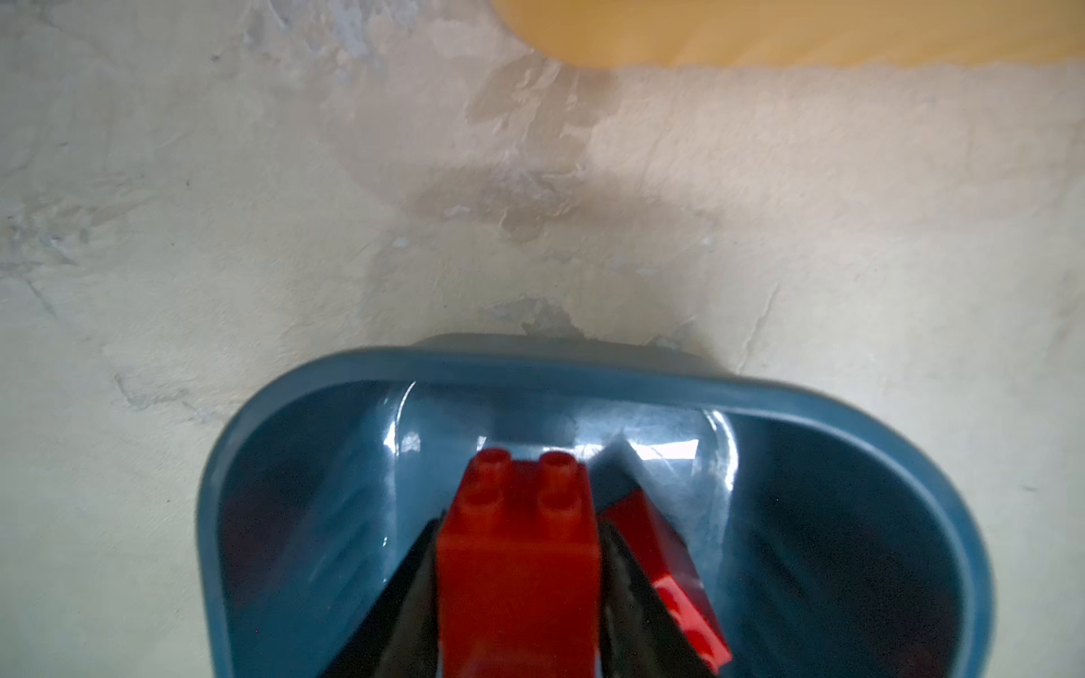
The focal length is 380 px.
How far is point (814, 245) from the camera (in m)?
0.124
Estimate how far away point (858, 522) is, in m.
0.087
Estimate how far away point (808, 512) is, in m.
0.103
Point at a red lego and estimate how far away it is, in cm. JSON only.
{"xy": [517, 540], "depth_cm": 7.6}
